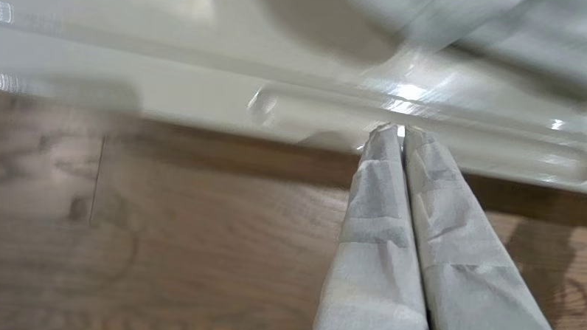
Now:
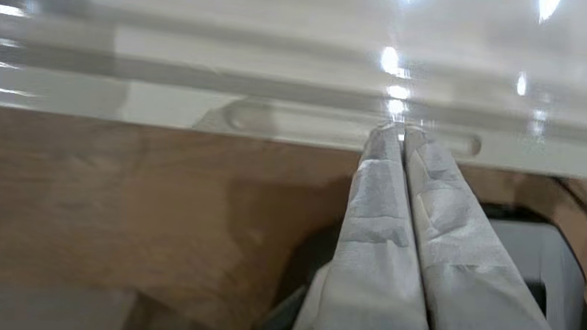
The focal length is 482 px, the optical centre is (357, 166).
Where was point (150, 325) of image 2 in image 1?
out of view
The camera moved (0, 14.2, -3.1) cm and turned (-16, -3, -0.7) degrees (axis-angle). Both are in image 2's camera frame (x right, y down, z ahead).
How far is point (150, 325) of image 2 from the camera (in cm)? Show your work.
Same point in image 1: out of view, so can't triangulate
Estimated depth ≈ 87.5 cm
